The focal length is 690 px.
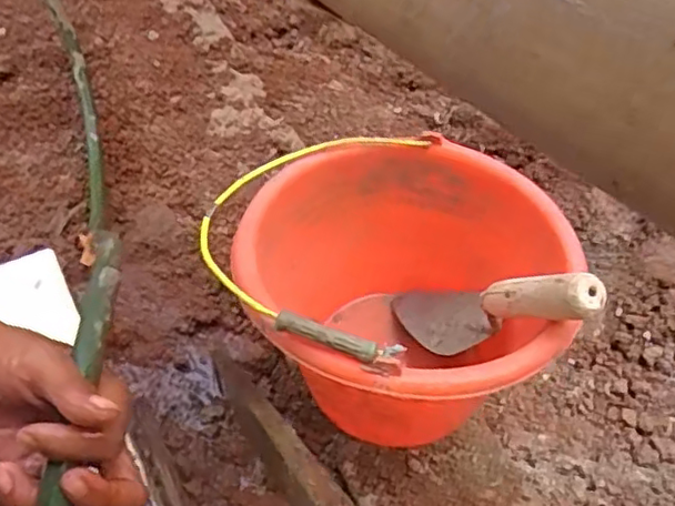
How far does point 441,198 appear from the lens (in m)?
0.697

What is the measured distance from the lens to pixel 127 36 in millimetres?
1112

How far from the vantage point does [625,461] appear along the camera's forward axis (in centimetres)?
72.0

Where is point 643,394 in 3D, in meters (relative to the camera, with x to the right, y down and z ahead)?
(0.350, 0.162, 0.774)

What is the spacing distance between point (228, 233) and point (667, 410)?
56.0cm

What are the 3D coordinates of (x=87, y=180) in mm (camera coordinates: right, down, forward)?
(-315, -92, 898)

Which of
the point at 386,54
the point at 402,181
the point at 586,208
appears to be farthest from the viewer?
the point at 386,54

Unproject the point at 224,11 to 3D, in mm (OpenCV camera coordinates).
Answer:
(-187, -403, 1171)

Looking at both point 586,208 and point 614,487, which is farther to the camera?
point 586,208

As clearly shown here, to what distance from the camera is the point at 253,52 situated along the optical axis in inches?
42.89

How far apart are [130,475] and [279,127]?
2.147 ft

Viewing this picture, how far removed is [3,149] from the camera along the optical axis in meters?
0.970

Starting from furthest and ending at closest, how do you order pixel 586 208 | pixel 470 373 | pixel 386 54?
1. pixel 386 54
2. pixel 586 208
3. pixel 470 373

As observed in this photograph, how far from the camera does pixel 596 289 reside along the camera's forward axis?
0.494 meters

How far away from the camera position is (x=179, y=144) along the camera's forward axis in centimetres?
95.7

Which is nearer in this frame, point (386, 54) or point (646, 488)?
point (646, 488)

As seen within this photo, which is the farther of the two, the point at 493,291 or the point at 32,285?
the point at 32,285

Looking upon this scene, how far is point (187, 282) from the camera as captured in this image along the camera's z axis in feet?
2.654

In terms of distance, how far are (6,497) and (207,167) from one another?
24.11 inches

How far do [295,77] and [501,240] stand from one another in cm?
49.9

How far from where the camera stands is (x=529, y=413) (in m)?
0.726

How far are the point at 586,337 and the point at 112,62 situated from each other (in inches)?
31.26

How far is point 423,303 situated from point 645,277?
12.44 inches
